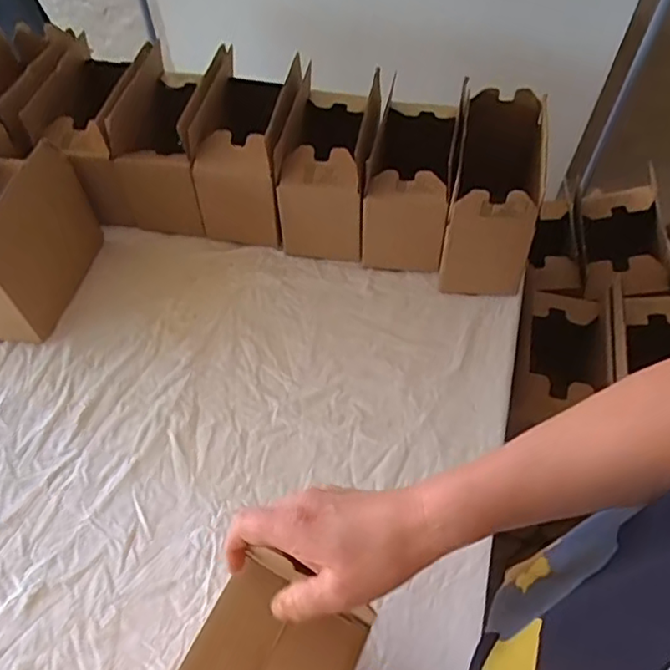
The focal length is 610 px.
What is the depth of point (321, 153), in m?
0.794
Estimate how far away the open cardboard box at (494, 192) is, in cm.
81.8
